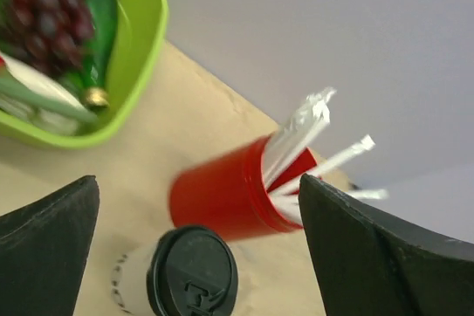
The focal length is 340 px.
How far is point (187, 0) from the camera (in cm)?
47.7
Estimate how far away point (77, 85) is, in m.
0.338
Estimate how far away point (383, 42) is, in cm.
46.5
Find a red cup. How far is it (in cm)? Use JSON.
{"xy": [221, 195], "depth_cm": 36.2}
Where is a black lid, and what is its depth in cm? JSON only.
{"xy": [191, 280], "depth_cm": 26.9}
